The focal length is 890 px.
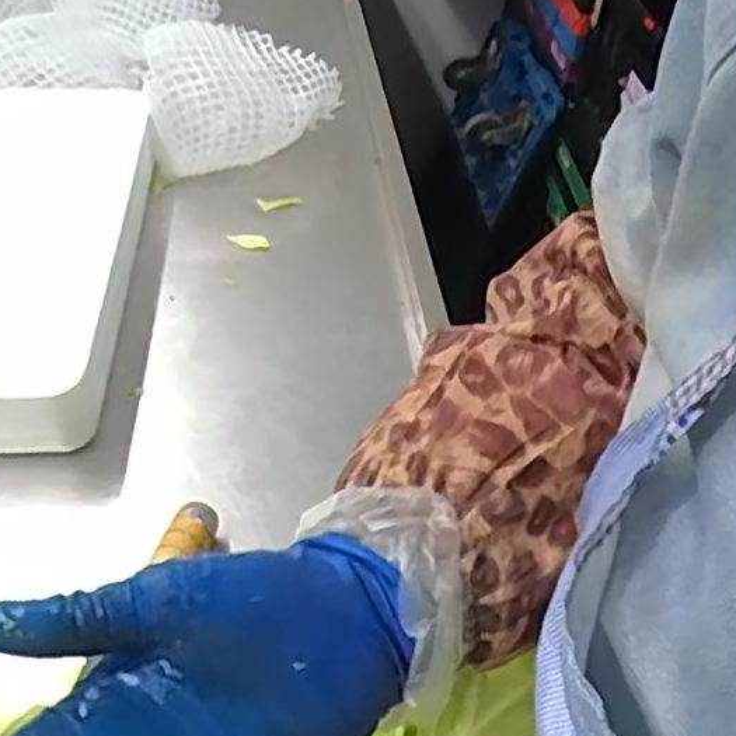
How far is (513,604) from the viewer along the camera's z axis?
30.8 centimetres

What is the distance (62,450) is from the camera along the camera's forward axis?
21.57 inches

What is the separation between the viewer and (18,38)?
0.762 m

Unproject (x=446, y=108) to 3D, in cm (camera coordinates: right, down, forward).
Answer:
(15.3, -50.8, 173.9)

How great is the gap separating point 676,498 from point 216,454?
357mm

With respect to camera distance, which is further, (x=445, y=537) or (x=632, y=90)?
(x=632, y=90)

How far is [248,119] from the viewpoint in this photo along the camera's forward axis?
0.731m

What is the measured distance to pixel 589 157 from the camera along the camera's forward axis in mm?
1427

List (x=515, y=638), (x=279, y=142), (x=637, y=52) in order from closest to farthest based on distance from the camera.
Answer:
(x=515, y=638)
(x=279, y=142)
(x=637, y=52)

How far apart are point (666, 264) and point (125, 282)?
438 mm

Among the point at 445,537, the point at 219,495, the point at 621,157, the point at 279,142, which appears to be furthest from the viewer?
the point at 279,142

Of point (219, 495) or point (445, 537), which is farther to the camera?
point (219, 495)

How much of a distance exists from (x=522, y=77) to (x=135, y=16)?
0.892m

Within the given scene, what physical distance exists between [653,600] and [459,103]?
5.327ft

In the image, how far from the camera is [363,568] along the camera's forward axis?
289 mm

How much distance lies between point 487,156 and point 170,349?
107.8 cm

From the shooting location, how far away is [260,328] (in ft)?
2.125

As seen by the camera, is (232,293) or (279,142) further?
(279,142)

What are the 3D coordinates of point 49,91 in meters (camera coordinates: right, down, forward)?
(-0.275, -0.239, 0.760)

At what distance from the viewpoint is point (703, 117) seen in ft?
0.823

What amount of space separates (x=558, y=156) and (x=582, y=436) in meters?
1.204

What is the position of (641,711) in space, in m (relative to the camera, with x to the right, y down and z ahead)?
(0.073, 0.092, 0.242)

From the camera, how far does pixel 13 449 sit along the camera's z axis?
0.540 metres
